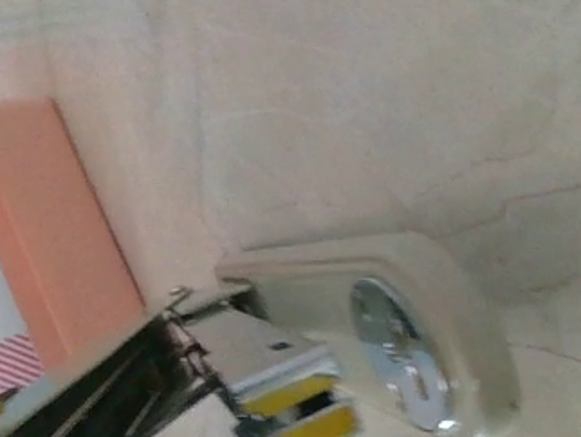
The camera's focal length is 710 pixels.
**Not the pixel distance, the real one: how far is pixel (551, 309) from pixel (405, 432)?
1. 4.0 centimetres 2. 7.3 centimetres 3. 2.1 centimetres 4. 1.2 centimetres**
2

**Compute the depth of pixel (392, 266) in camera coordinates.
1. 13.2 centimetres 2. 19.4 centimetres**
1

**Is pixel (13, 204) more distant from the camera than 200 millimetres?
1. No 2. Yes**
2

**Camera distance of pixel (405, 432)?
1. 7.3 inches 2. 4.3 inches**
1

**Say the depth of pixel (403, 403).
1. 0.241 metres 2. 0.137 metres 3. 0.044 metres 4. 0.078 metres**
2

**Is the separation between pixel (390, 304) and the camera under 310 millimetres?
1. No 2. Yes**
2

